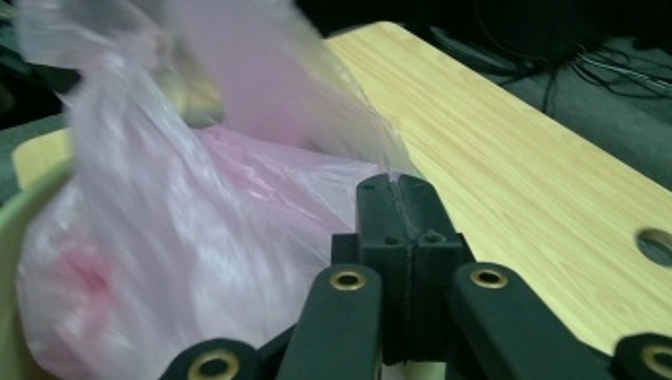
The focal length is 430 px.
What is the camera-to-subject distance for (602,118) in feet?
5.09

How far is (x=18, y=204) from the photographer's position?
0.21m

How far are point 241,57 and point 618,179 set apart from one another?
1.578 feet

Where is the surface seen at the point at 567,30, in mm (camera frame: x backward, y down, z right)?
(-1574, -615, 891)

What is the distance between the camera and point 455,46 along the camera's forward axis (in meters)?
1.77

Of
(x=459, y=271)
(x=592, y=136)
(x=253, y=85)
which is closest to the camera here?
(x=459, y=271)

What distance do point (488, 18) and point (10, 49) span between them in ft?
5.58

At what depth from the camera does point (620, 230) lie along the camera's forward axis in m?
0.43

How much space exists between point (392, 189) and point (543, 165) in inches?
17.86

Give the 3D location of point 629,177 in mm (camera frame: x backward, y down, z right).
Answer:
(-479, -15, 345)

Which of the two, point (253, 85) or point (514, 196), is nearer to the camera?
point (253, 85)

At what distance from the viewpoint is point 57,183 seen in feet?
0.73

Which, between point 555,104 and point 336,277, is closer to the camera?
point 336,277

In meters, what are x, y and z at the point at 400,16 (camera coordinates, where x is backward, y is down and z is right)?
(-1.753, -0.728, 0.273)

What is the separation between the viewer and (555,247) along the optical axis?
16.44 inches

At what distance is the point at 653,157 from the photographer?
4.608 feet

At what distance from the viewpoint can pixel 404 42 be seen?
69.6 centimetres

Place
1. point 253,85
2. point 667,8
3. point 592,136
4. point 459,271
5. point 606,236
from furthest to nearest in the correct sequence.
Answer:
point 667,8 → point 592,136 → point 606,236 → point 253,85 → point 459,271

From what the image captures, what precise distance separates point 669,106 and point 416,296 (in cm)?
201.8

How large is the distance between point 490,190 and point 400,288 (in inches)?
16.64

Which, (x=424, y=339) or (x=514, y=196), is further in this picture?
(x=514, y=196)

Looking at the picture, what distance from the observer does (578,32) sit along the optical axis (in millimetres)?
1637

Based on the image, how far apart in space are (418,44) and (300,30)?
0.58 metres
